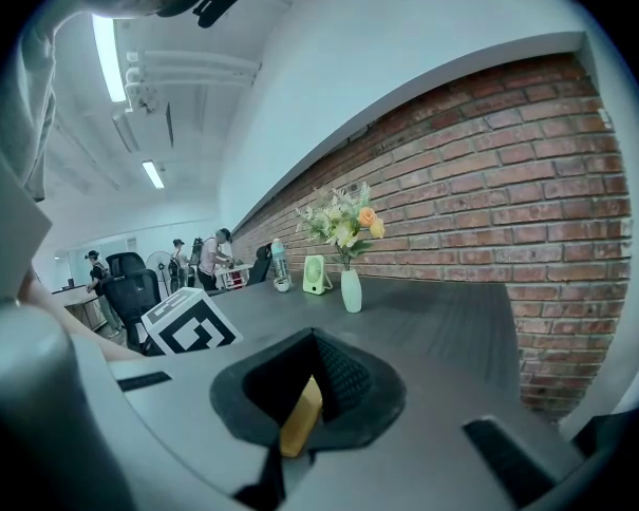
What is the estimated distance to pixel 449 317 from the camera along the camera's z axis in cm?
30.6

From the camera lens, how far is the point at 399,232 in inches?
24.23

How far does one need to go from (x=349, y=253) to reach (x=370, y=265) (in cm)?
41.2

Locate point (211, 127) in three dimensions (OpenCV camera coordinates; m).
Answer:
(-1.822, -2.172, 1.932)

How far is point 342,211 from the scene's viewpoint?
34.3cm

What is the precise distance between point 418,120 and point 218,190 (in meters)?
4.607

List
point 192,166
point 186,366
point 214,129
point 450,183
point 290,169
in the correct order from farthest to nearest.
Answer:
1. point 192,166
2. point 214,129
3. point 290,169
4. point 450,183
5. point 186,366

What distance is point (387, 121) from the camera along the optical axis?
52.1 centimetres

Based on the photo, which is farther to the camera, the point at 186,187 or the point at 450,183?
the point at 186,187

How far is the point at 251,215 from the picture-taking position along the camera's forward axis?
1979mm

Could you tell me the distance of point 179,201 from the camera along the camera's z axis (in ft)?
11.261

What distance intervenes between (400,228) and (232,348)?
27.85 inches

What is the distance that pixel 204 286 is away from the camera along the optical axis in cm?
213.6

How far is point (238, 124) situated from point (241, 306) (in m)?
2.364

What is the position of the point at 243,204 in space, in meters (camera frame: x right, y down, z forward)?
(-0.967, -0.651, 1.858)

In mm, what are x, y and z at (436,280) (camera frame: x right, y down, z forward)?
(445, 96, 525)

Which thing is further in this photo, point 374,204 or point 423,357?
point 374,204

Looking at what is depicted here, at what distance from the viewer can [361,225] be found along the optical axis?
0.327 m

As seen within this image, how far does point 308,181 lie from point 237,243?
3.017 m

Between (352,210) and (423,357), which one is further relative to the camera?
(352,210)

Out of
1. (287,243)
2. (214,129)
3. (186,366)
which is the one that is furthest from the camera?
(214,129)

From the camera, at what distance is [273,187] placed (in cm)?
113.5

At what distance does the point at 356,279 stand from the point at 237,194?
2282 mm
